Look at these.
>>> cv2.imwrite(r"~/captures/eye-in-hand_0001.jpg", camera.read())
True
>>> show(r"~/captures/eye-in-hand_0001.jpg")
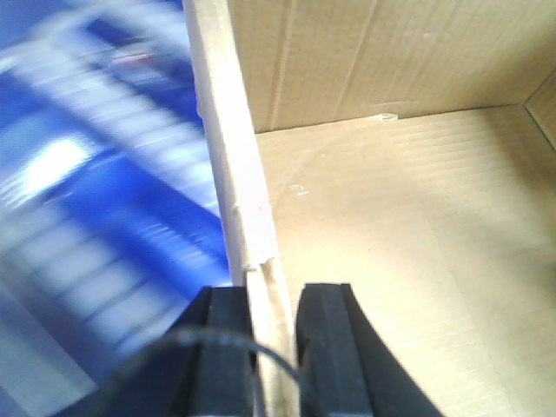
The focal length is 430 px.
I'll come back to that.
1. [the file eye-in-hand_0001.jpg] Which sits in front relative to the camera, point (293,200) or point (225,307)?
Point (225,307).
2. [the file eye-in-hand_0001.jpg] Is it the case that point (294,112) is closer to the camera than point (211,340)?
No.
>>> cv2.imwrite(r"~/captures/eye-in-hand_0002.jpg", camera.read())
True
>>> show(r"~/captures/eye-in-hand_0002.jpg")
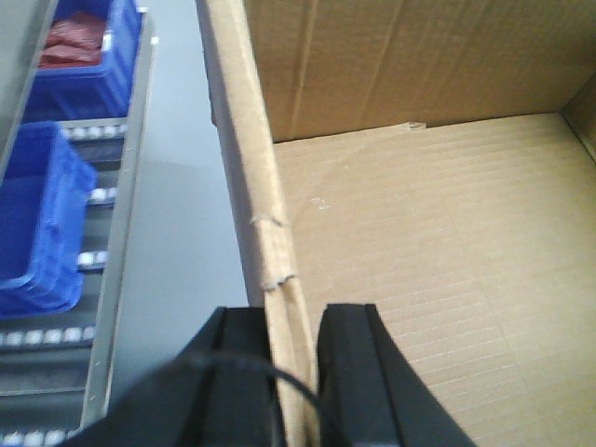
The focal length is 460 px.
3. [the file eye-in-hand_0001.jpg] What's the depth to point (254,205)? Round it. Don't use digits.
Twelve centimetres.
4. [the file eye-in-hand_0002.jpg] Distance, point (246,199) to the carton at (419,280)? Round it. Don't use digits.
Twenty-one centimetres.
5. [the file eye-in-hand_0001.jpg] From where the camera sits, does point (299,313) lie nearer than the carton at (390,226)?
Yes.
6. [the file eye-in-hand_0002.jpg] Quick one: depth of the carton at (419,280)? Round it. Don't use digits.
Thirty centimetres.
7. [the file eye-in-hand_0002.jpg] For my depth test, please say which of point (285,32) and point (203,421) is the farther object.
Point (285,32).
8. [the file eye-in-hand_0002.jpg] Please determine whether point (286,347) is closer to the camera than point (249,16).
Yes.
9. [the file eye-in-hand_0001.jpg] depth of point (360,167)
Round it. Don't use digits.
Thirty-four centimetres.
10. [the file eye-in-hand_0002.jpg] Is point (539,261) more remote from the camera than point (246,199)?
Yes.
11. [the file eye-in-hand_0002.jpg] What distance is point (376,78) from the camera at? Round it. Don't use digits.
Twenty-nine centimetres.
